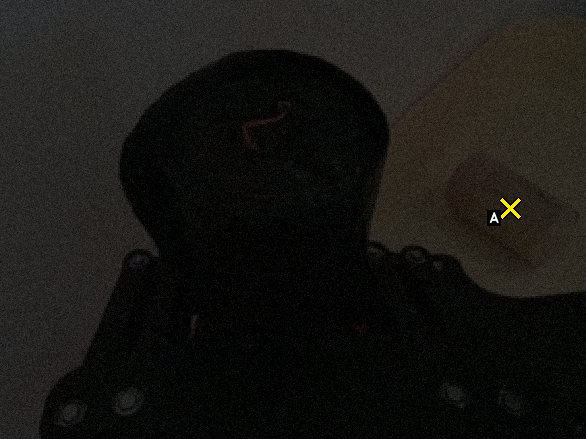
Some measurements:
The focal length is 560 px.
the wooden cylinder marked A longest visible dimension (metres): 0.089
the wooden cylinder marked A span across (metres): 0.049
